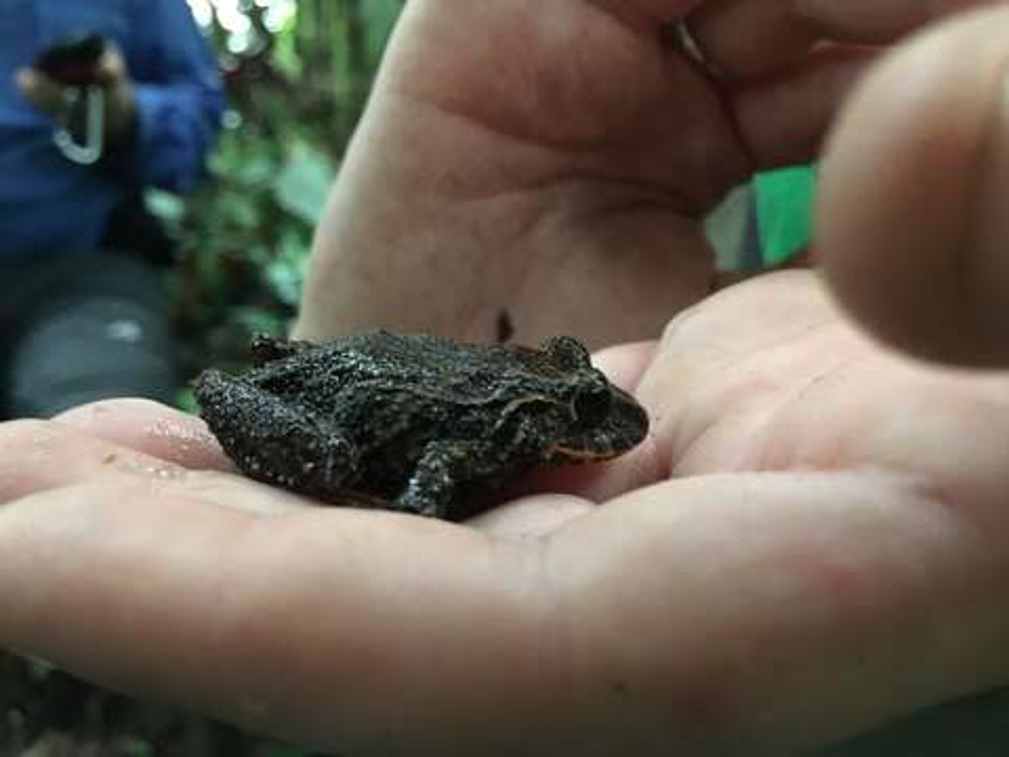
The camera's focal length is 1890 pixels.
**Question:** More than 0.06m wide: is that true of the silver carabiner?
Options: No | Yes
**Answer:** No

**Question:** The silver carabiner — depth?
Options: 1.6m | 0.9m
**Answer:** 1.6m

